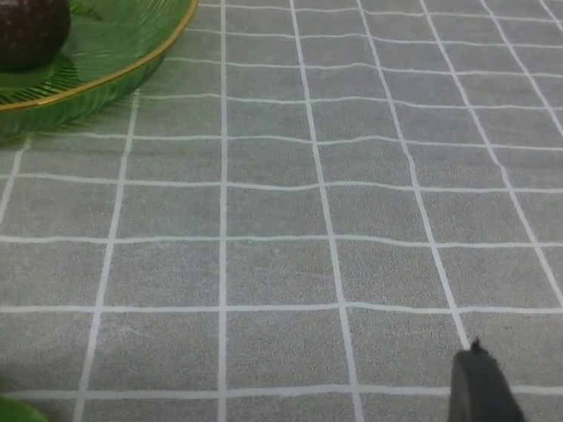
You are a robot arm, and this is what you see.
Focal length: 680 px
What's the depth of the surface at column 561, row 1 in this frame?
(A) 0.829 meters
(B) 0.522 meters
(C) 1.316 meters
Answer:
(B) 0.522 meters
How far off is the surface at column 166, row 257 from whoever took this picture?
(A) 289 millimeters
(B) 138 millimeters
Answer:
(A) 289 millimeters
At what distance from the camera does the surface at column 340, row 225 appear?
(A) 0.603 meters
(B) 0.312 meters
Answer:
(B) 0.312 meters
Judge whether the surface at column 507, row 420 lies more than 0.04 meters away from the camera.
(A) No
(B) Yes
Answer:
(B) Yes
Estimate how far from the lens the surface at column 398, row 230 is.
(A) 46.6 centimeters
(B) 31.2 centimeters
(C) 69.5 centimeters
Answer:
(B) 31.2 centimeters
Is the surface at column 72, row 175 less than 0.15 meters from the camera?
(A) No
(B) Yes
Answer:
(A) No
